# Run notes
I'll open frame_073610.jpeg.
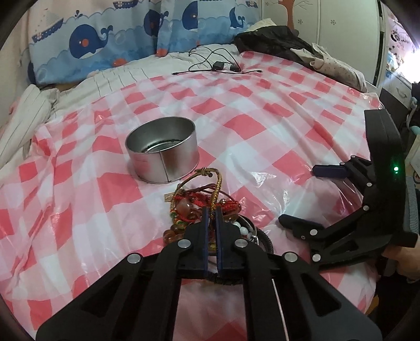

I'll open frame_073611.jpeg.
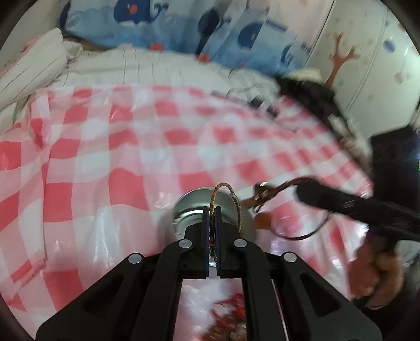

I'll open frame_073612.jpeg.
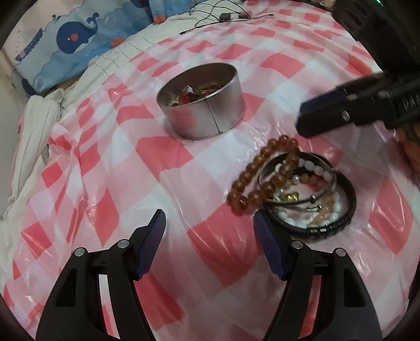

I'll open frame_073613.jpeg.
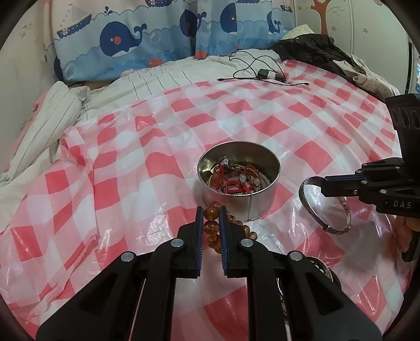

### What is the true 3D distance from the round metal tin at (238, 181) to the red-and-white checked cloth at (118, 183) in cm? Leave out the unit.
17.4

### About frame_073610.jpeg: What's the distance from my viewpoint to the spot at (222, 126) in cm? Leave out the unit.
27.1

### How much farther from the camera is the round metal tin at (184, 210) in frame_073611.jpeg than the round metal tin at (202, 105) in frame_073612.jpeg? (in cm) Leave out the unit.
3.6

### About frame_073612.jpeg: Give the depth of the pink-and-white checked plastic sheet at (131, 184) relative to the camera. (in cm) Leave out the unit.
15.1

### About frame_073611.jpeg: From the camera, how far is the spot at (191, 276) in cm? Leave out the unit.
6.6

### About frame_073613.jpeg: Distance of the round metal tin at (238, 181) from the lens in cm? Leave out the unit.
21.5

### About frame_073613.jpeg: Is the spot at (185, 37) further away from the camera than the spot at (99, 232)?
yep

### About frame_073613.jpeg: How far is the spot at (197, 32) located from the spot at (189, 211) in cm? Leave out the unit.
92.7

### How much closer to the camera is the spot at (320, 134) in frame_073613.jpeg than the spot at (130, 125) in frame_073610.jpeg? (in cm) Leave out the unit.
4.4

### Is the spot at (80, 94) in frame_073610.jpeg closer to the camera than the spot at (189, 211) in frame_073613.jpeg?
nope

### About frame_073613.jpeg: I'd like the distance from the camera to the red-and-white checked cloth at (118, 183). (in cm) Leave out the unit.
21.5

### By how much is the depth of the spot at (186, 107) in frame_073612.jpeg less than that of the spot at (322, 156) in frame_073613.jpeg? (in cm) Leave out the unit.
7.9

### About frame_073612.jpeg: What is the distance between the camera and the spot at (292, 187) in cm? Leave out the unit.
12.5

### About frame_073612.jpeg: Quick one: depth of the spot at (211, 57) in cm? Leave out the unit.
26.2

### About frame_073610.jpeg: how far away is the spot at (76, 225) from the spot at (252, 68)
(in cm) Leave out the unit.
77.9

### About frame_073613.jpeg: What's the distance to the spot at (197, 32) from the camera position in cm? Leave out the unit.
64.1

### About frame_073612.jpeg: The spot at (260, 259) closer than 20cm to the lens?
yep

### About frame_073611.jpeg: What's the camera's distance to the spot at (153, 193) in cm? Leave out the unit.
20.8

